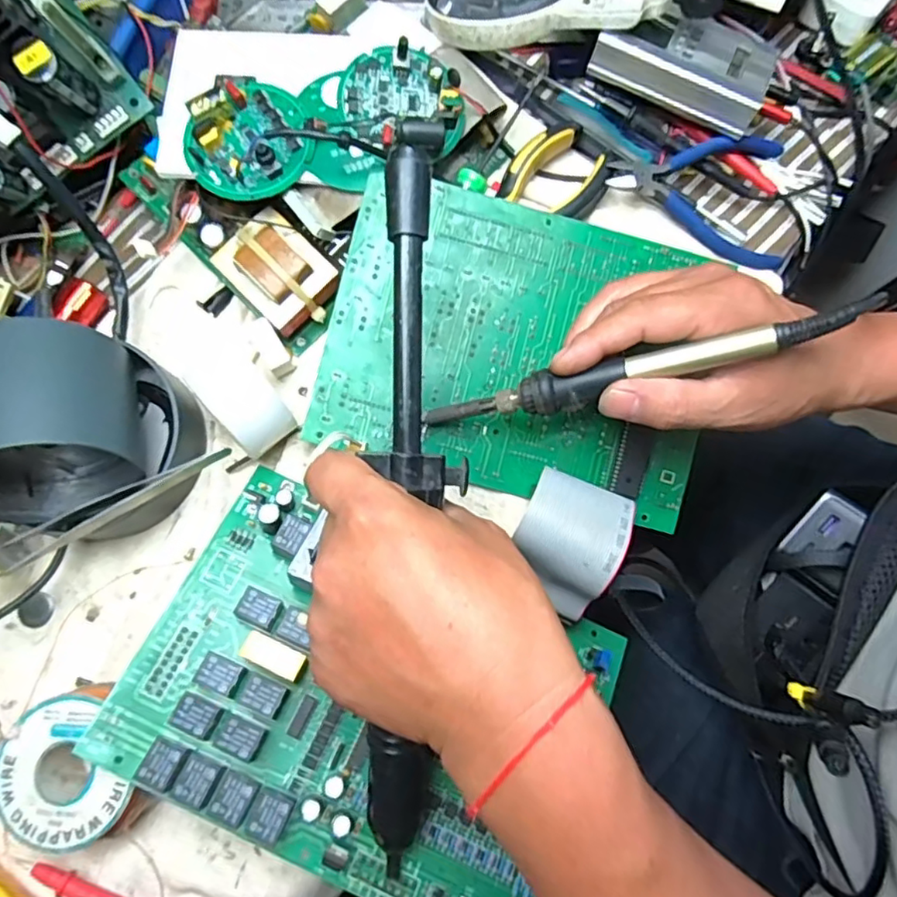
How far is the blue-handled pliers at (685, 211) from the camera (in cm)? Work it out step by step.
Edges: (611, 163), (780, 266)
Actual span parallel to the image plane: about 12.0 cm
Span in pixels = sqrt((780 - 611)^2 + (266 - 163)^2) = 198 px
Focal length: about 610 px
Distance from the camera = focal length * actual span / span in pixels = 610 * 12.0 / 198 = 37.0 cm
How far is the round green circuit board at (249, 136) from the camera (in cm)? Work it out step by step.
Edges: (183, 142), (313, 142)
Actual span parallel to the image plane: about 7.2 cm
Span in pixels = 313 - 183 = 130 px
Distance from the camera = focal length * actual span / span in pixels = 610 * 7.2 / 130 = 33.8 cm
